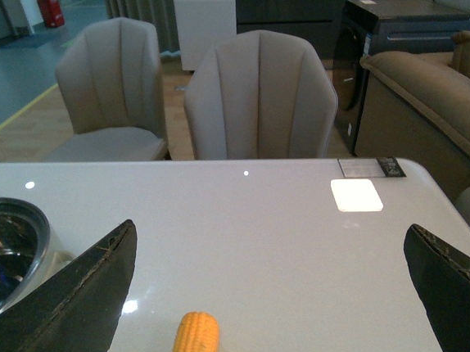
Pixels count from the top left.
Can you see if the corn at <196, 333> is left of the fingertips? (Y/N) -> Y.
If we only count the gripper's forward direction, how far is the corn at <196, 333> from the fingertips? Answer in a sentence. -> Measured along the approach axis, the fingertips are short of the corn at <196, 333> by 14.5 cm.
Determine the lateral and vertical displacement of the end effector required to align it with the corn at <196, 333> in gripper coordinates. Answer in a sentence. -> The alignment correction needed for the corn at <196, 333> in the tool frame is 6.2 cm to the left and 28.6 cm down.
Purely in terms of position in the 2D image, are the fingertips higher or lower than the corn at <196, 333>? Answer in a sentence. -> The fingertips are higher in the 2D image.
